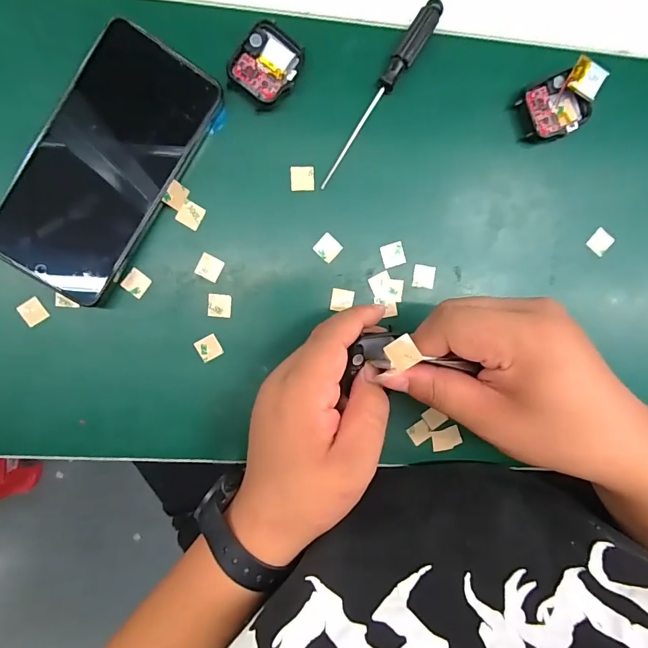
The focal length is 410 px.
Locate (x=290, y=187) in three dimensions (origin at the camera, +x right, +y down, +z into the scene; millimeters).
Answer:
(-23, -91, 282)

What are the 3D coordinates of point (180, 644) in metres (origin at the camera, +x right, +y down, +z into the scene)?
(-0.088, 0.195, 0.235)

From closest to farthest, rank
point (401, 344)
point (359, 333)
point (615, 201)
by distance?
1. point (401, 344)
2. point (359, 333)
3. point (615, 201)

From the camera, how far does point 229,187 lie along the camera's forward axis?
0.276m

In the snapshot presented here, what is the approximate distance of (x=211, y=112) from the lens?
0.266 metres

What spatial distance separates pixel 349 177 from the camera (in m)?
0.286

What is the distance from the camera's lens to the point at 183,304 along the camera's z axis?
27.7cm

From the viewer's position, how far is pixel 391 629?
186 mm

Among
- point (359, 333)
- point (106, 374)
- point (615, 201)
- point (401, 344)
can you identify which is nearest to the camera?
point (401, 344)

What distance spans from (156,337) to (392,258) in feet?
0.563

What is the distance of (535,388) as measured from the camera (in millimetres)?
194

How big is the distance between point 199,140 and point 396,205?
0.136 metres

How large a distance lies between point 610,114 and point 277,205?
23.5 centimetres

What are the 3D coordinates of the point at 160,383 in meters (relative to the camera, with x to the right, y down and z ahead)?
(-0.114, 0.041, 0.279)

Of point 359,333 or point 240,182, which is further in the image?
point 240,182

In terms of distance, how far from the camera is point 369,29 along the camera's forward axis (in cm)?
27.6

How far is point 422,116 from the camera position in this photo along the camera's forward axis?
29.0 cm

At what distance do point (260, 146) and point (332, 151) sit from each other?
4.8cm

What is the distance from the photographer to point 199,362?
280mm

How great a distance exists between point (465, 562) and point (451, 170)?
0.821 feet

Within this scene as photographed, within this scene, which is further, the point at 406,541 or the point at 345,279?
the point at 345,279

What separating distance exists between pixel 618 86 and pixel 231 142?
26.0cm

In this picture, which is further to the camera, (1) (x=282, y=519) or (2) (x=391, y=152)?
(2) (x=391, y=152)
